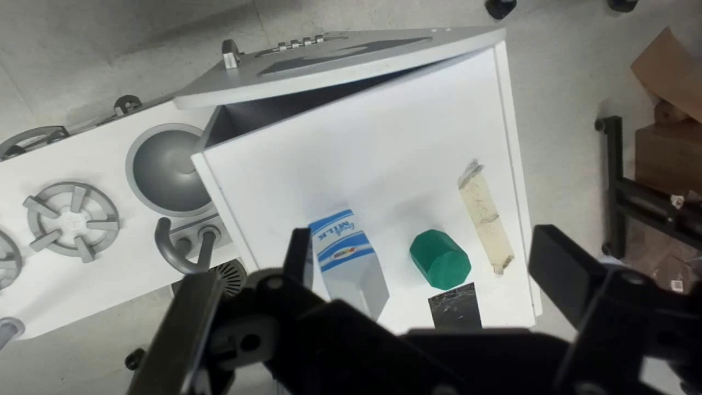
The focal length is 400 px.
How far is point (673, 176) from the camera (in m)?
1.37
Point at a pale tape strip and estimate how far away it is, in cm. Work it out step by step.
Position in the image: (487, 219)
Edges: (472, 222), (498, 213)
Span in the image = √((498 − 472)² + (222 − 213)²) = 28 px
Real span ≈ 2.6 cm
Distance = focal length × real span ÷ span in the image = 400 × 2.6 ÷ 28 = 37.1 cm
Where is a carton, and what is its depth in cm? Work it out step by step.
Position in the image: (351, 264)
Edges: (322, 278), (378, 258)
Span in the image = √((378 − 322)² + (278 − 258)²) = 59 px
Real span ≈ 4.0 cm
Distance = focal length × real span ÷ span in the image = 400 × 4.0 ÷ 59 = 27.1 cm
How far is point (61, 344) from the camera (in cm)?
126.3
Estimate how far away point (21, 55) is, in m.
0.97
